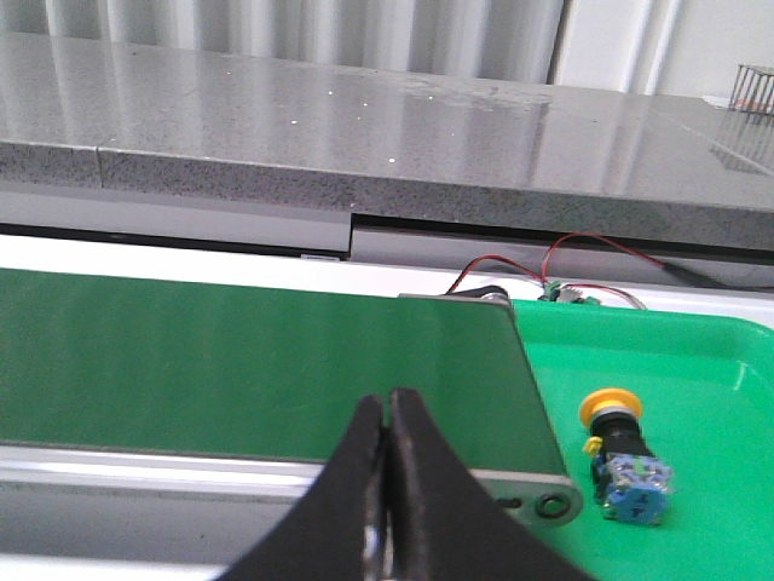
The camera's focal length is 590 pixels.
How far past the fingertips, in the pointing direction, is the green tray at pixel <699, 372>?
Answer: 12.1 inches in the pointing direction.
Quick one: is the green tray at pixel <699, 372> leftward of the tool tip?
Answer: no
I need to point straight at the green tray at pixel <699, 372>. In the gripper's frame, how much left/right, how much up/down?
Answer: The gripper should go 9.3 inches to the right and 6.2 inches down.
